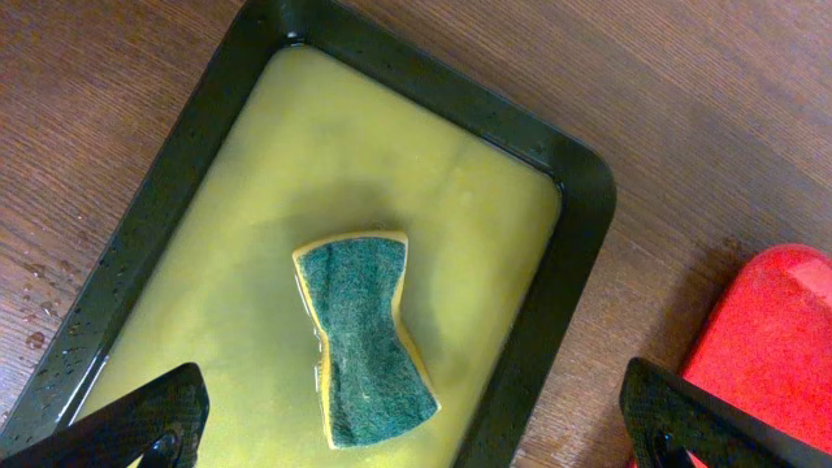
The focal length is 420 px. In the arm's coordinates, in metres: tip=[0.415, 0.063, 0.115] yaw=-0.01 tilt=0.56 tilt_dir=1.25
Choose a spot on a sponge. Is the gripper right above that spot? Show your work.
Sponge: pixel (380, 402)
Spot straight below the gripper: (374, 326)
Offset right in the image ≈ 0.002 m
Offset up in the image ≈ -0.033 m
Image right, in the arm's axes = (cos(yaw), sin(yaw)) = (cos(-0.01), sin(-0.01)) = (1.000, -0.010)
Image up, in the arm's axes = (-sin(yaw), cos(yaw)) = (0.010, 1.000)
Move = offset right * image right + offset up * image up = 0.002 * (1.000, -0.010) + (-0.033) * (0.010, 1.000) = (0.002, -0.033) m
New position = tip + move = (0.415, 0.063) + (0.002, -0.033) = (0.417, 0.030) m
Distance to move = sqrt(0.002^2 + (-0.033)^2) = 0.033 m
Lined up (within 0.02 m)? 0.033 >= 0.02, so no
